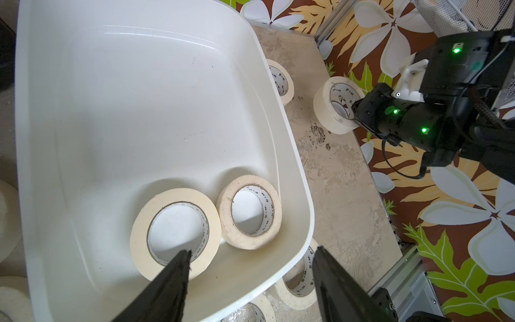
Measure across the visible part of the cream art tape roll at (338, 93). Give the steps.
Real size ≈ 11.4 cm
Edges: (331, 131), (343, 77)
Apparent size = sqrt((343 - 331)^2 + (131 - 77)^2) = 55 px
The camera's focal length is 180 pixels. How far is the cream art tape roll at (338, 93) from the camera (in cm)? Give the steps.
Depth = focal length * real size / apparent size = 180 * 11.4 / 55 = 37.3 cm
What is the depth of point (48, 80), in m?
0.218
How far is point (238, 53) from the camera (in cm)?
40.4
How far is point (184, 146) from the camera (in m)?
0.325
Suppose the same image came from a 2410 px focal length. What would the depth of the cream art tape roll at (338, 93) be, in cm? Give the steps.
Depth = focal length * real size / apparent size = 2410 * 11.4 / 55 = 499.5 cm
